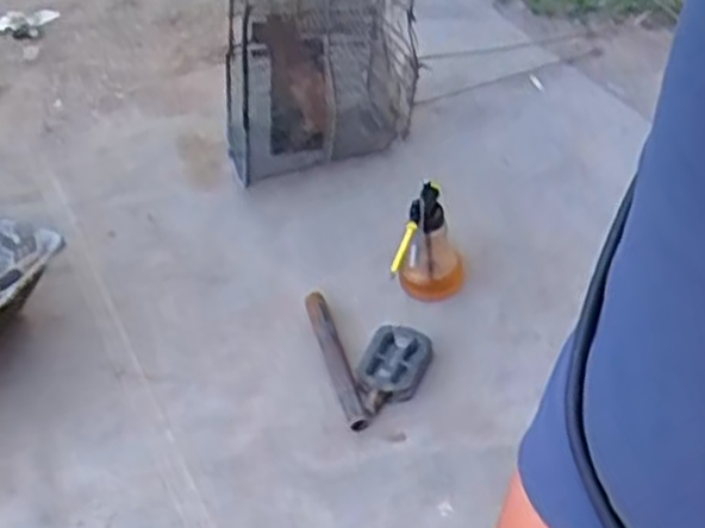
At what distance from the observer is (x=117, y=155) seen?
1.40 metres

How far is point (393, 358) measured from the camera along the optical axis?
1.05m

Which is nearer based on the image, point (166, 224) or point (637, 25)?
point (166, 224)

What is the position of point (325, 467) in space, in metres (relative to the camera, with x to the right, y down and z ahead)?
(-0.029, 0.218, 0.988)

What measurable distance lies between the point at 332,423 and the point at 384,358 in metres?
0.09

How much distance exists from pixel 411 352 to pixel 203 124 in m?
0.49

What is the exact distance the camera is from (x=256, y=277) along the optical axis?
3.946 ft

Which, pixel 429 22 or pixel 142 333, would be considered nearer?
pixel 142 333

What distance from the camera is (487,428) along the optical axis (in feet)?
3.25

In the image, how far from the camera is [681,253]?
245mm

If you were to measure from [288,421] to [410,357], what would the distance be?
0.15 metres

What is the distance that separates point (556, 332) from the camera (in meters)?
1.03

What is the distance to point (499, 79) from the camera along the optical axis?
1.31m

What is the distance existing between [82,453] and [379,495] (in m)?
0.34

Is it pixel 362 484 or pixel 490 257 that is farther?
pixel 490 257

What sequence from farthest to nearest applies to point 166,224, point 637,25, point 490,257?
point 637,25, point 166,224, point 490,257

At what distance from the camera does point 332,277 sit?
119.1 centimetres

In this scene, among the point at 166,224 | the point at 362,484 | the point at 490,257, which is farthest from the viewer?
the point at 166,224

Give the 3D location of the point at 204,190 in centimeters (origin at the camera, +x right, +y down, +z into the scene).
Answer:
(-20.6, -10.2, 127.9)

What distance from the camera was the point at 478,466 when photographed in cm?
96.2

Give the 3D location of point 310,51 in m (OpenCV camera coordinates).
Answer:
(-0.053, -0.268, 1.163)

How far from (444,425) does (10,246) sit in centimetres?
56.8

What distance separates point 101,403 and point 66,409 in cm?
4.6
